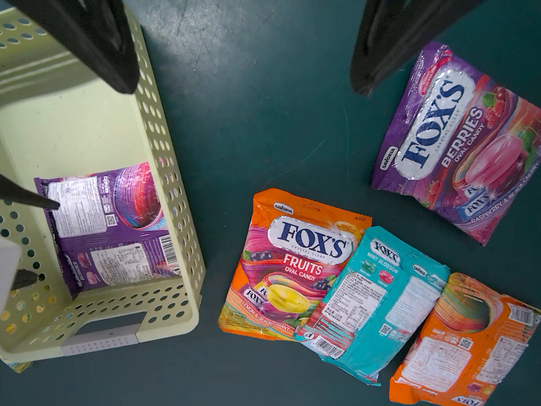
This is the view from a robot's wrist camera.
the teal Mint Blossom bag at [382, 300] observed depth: 25.5 centimeters
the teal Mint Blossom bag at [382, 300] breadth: 16.2 centimeters
